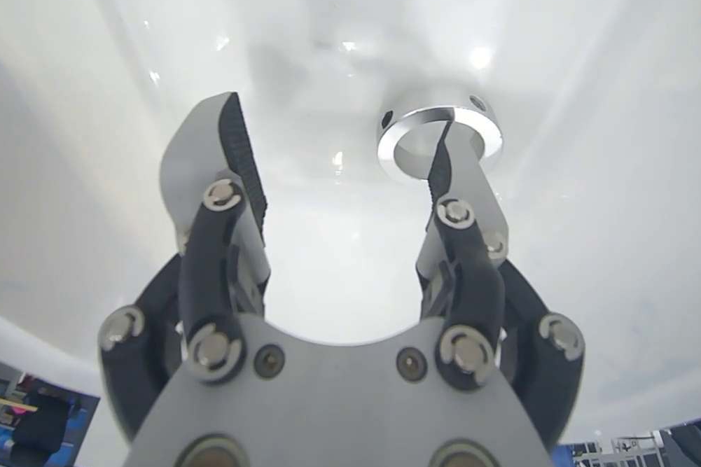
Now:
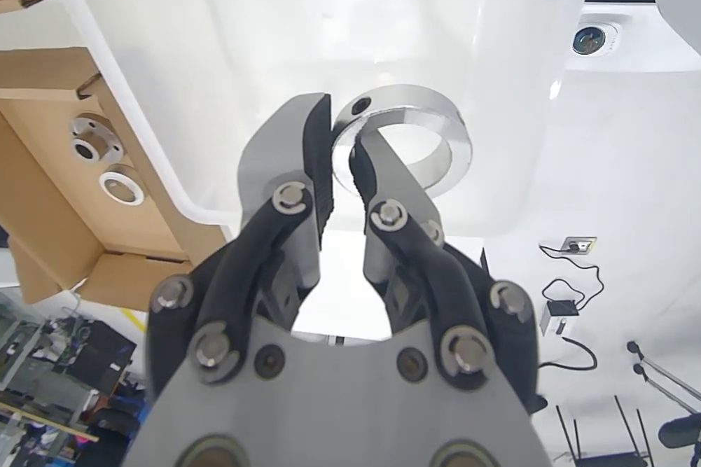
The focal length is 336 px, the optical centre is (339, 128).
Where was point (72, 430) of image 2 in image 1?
[8, 402]
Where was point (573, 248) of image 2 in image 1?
hidden
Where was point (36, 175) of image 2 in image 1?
out of view
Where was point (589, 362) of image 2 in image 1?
hidden
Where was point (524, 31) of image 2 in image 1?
[629, 100]
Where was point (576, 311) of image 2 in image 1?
hidden
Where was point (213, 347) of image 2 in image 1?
on the gripper
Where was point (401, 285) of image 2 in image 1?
on the gripper
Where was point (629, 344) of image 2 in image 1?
hidden
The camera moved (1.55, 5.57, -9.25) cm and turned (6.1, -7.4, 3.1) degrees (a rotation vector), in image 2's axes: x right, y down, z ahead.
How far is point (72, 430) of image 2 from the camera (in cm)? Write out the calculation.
Match in image 1: (8, 402)
Lens distortion: too large to triangulate
Depth ≈ 264.8 cm
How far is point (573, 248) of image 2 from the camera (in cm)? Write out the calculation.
Match in image 1: hidden, so can't triangulate
Depth ≈ 126.0 cm
